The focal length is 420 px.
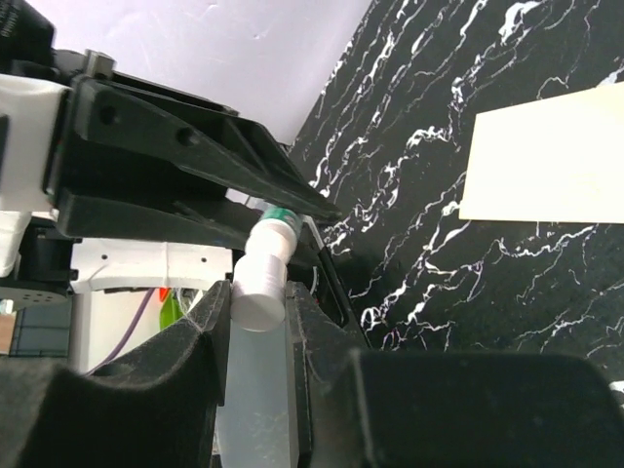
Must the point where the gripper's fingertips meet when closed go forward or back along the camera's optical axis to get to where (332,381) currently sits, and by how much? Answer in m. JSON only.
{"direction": "back", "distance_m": 0.103}

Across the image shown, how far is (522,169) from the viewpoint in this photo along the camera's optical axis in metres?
0.398

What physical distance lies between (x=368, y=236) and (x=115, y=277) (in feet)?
1.050

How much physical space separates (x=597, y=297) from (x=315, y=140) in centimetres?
47.6

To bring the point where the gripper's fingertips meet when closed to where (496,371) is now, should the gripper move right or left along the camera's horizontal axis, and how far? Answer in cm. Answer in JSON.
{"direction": "right", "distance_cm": 3.3}

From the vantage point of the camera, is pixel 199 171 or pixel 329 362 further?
pixel 199 171

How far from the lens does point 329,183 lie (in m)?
0.655

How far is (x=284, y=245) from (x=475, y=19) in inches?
16.86

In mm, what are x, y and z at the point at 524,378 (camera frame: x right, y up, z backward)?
(16, -11, -34)

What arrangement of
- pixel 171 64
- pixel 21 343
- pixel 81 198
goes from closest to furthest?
pixel 81 198 < pixel 171 64 < pixel 21 343

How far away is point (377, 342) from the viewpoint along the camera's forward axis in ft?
1.693

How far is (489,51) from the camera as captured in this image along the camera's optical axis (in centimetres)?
44.8

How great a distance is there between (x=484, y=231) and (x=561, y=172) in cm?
8.4

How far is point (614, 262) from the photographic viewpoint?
0.327m

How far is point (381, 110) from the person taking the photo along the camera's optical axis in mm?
578

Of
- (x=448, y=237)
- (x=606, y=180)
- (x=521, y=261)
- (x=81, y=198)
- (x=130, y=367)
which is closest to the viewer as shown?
(x=130, y=367)

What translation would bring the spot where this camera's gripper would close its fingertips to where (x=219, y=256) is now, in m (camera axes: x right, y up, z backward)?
(-0.102, -0.011, -0.397)

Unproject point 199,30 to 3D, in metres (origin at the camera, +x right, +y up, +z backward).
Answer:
(-0.171, 0.308, -0.628)

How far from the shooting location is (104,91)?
0.160 metres

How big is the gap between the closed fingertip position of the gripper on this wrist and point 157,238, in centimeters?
7.6

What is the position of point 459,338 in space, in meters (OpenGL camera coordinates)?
(0.144, -0.103, -0.424)

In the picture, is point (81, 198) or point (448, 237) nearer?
point (81, 198)

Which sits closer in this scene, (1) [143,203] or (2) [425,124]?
(1) [143,203]

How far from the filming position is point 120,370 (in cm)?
6.7

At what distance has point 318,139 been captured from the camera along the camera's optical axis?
27.57 inches

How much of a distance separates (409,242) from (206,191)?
12.59 inches

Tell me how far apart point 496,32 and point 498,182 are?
159mm
